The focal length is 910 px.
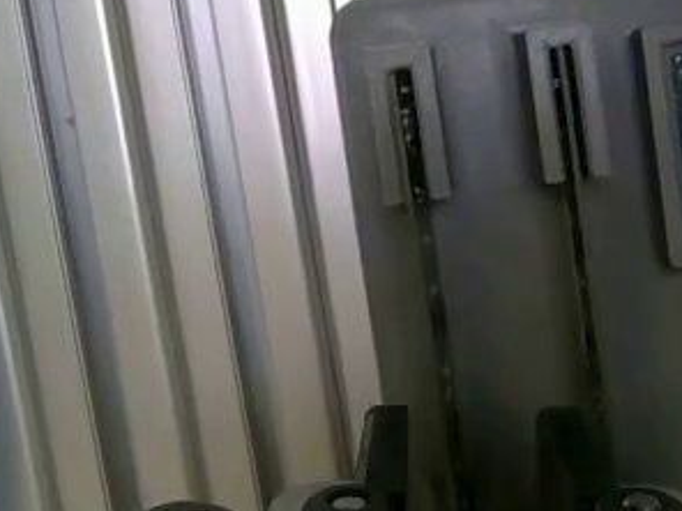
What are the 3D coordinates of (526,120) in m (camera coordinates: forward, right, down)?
(0.220, 0.046, -0.033)

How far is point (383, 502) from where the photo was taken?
0.11m

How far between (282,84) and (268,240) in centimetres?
4.1

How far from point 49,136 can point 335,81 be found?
76 mm

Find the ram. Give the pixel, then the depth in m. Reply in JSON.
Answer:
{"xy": [432, 288], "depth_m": 0.230}

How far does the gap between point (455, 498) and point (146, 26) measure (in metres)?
0.14

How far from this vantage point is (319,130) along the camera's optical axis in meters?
0.23

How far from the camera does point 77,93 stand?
0.24m

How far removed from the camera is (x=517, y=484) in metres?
0.23

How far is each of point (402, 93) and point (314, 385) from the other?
83 mm

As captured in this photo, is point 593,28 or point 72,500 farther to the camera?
point 72,500

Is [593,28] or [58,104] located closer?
[593,28]

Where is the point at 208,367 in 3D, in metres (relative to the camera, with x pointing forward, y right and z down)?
(0.244, -0.034, 0.029)

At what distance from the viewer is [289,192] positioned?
235 mm

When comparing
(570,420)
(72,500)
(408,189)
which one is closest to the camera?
(570,420)

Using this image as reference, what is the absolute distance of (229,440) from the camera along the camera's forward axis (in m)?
0.25

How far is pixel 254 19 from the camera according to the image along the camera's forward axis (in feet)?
0.75

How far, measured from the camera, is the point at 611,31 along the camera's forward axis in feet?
0.70
